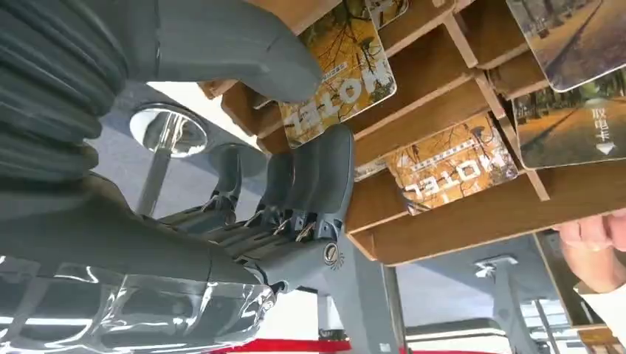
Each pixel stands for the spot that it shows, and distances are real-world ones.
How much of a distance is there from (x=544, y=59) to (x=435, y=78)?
0.040 metres

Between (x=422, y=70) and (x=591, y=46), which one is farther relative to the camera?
(x=422, y=70)

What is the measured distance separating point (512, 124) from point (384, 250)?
10.5 cm

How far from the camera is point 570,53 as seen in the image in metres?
0.111

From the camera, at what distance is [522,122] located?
0.464ft

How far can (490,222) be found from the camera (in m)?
0.177

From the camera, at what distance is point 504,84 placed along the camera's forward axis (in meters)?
0.127

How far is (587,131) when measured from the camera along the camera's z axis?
13.1cm

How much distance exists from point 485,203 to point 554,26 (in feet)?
0.321

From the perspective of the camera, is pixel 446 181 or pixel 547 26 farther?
pixel 446 181

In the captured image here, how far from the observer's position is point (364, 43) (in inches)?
5.14

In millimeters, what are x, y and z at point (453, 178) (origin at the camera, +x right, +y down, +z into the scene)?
(71, 0, 163)

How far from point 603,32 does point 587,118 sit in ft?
0.126

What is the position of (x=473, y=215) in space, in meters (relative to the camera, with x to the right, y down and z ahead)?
(0.092, 0.021, 0.184)

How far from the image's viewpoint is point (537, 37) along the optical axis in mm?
117

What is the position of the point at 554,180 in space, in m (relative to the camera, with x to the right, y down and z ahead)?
(0.126, 0.000, 0.165)

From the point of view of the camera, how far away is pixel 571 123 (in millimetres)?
134

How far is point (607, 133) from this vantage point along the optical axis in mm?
129

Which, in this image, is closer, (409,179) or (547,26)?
(547,26)

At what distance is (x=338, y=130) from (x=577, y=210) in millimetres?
125

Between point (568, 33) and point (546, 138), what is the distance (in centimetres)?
4.4
